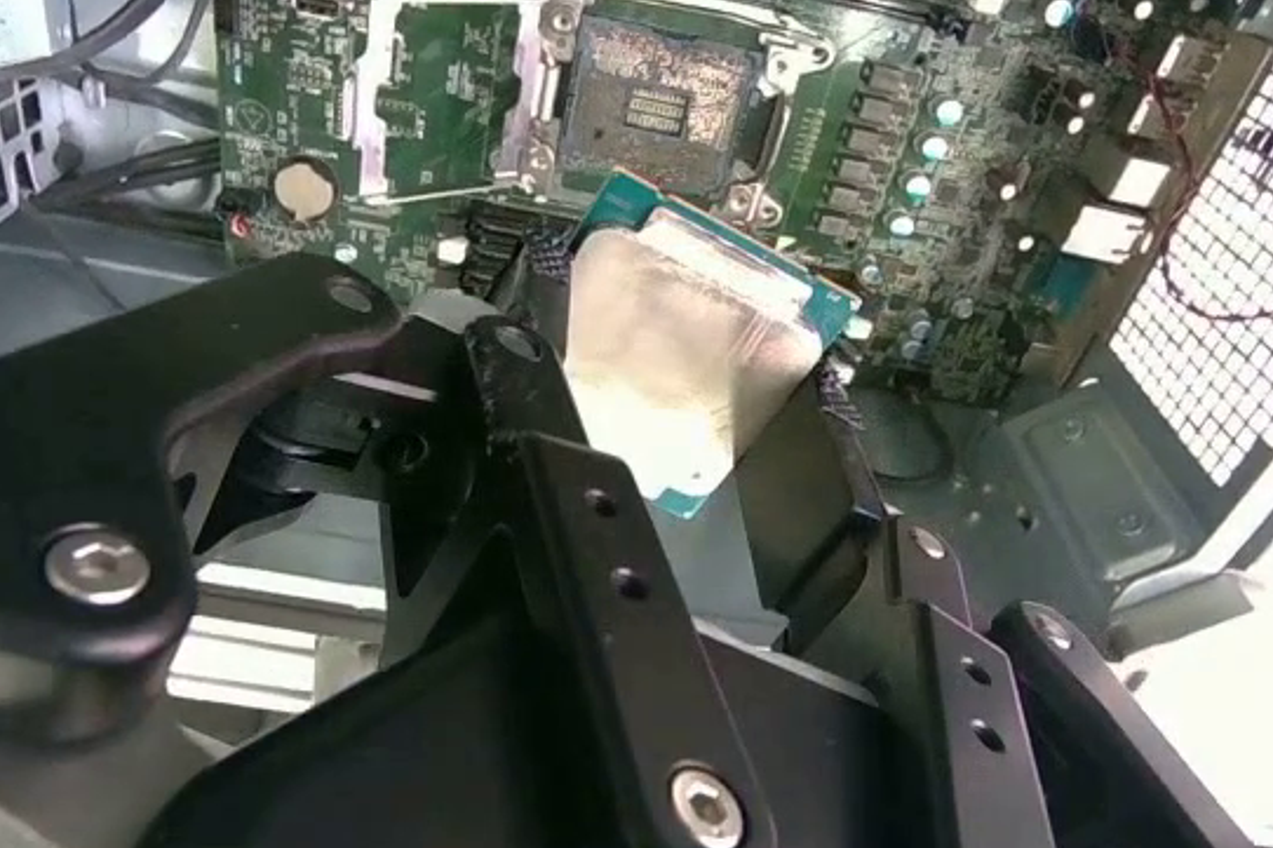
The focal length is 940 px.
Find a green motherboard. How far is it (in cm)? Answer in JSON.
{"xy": [863, 50], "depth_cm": 29.4}
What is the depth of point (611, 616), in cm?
7.4
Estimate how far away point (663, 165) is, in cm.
31.4
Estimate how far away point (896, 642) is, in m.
0.098
